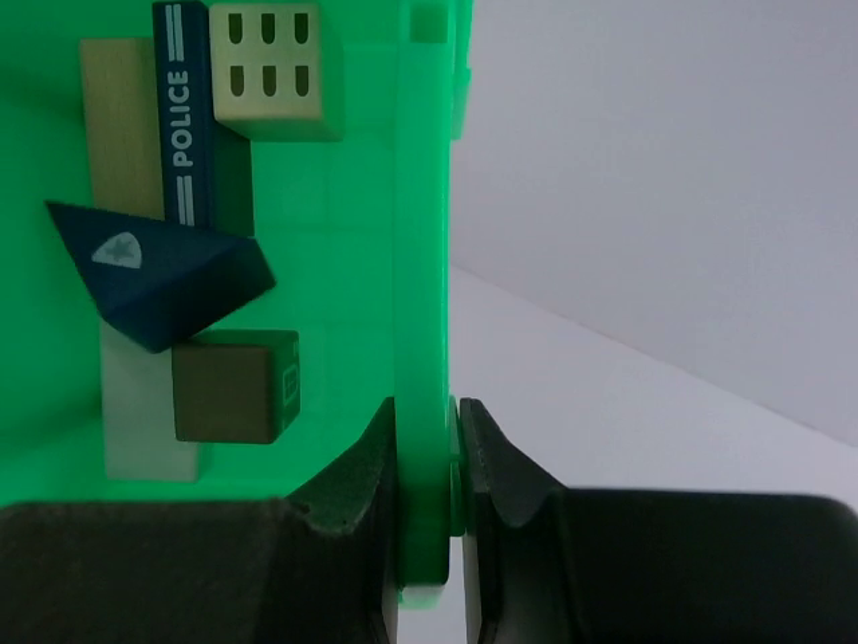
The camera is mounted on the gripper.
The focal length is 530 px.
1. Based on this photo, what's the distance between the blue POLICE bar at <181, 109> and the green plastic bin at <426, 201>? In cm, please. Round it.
13 cm
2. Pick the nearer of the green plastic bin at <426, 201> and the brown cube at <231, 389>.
the green plastic bin
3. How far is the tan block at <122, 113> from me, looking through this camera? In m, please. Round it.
0.18 m
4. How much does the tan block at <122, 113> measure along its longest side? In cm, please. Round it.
6 cm
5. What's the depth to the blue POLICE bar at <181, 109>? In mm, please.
182 mm
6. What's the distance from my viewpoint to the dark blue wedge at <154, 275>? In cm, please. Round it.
18 cm
